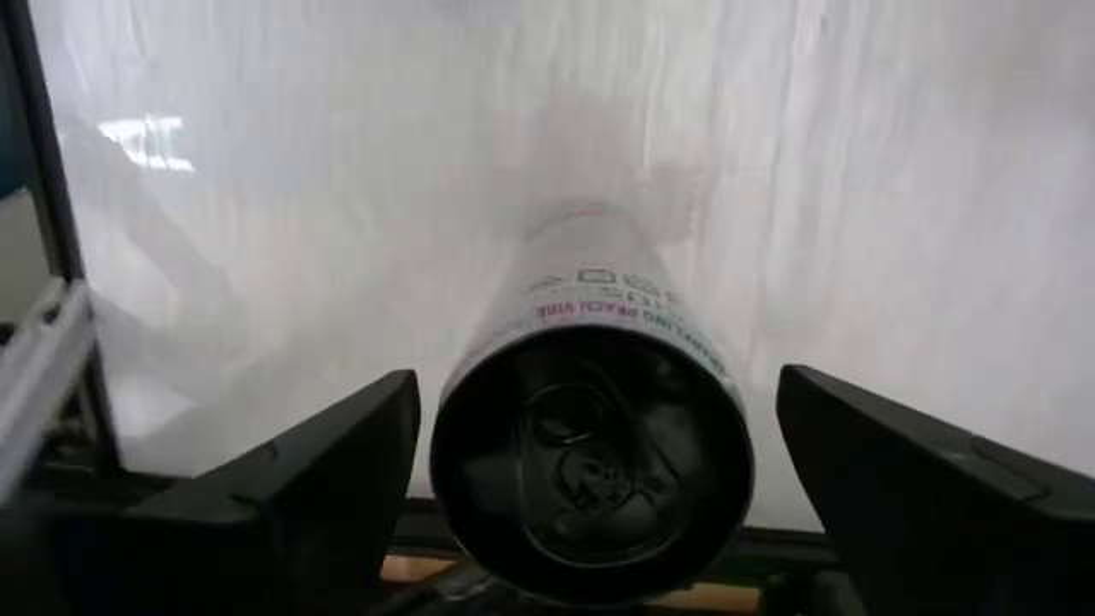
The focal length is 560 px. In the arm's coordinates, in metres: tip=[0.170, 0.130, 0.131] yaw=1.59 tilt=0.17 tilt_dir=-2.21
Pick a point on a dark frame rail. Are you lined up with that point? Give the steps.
Dark frame rail: pixel (36, 163)
Spot straight below the gripper: (600, 400)
Gap right in the image: about -0.254 m
Gap up in the image: about 0.043 m
Image right, in the arm's axes = (cos(yaw), sin(yaw)) = (cos(1.59), sin(1.59)) = (-0.019, 1.000)
Image up, in the arm's axes = (-sin(yaw), cos(yaw)) = (-1.000, -0.019)
Move = gap right * image right + gap up * image up = -0.254 * (-0.019, 1.000) + 0.043 * (-1.000, -0.019) = (-0.038, -0.255) m
Goal = tip + move = (0.170, 0.130) + (-0.038, -0.255) = (0.132, -0.125) m
Distance to move = sqrt((-0.038)^2 + (-0.255)^2) = 0.258 m
Lined up (within 0.02 m)? 0.258 >= 0.02, so no
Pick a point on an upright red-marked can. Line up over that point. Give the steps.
Upright red-marked can: pixel (589, 426)
Spot straight below the gripper: (600, 400)
Gap right in the image: about -0.001 m
Gap up in the image: about 0.001 m
Image right, in the arm's axes = (cos(yaw), sin(yaw)) = (cos(1.59), sin(1.59)) = (-0.019, 1.000)
Image up, in the arm's axes = (-sin(yaw), cos(yaw)) = (-1.000, -0.019)
Move = gap right * image right + gap up * image up = -0.001 * (-0.019, 1.000) + 0.001 * (-1.000, -0.019) = (-0.001, -0.001) m
Goal = tip + move = (0.170, 0.130) + (-0.001, -0.001) = (0.169, 0.129) m
Distance to move = sqrt((-0.001)^2 + (-0.001)^2) = 0.001 m
Lined up to begin with (within 0.02 m)? 0.001 < 0.02, so yes
